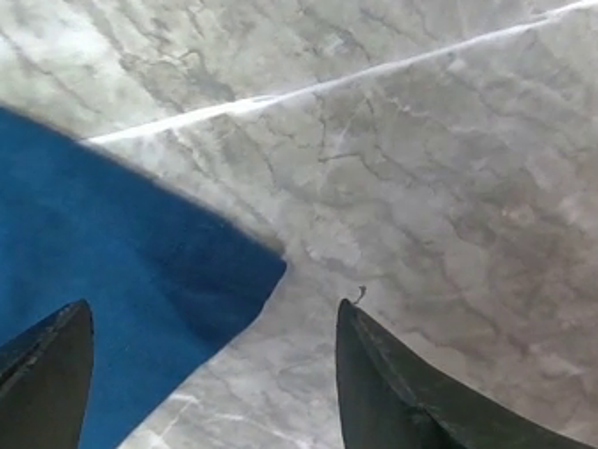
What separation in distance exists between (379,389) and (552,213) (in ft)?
0.278

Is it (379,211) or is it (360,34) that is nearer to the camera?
(360,34)

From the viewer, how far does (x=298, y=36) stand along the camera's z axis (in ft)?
0.473

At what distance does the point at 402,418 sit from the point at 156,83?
0.303 ft

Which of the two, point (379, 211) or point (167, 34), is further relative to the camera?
point (379, 211)

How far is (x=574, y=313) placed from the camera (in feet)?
0.600

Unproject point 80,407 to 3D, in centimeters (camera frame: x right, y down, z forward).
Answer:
(-4.4, 3.7, 13.5)

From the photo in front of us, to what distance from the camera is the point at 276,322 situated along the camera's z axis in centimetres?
18.4

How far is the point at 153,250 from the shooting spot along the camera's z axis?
0.171 meters

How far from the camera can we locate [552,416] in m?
0.202

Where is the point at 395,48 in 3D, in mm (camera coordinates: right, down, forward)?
(20, -36, 146)

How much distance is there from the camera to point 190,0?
0.459 feet

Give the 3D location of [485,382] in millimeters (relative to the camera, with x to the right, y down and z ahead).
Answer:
(51, 43, 195)

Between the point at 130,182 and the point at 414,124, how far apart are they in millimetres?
66

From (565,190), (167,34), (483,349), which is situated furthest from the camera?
(483,349)

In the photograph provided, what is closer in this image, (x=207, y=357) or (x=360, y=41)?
(x=360, y=41)

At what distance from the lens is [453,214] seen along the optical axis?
167mm

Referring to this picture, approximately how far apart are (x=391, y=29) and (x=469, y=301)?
74 mm

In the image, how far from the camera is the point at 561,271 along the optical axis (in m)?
0.176

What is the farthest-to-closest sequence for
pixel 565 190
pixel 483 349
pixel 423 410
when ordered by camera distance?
pixel 483 349
pixel 565 190
pixel 423 410

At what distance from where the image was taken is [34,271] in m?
0.173

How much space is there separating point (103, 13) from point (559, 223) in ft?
0.373
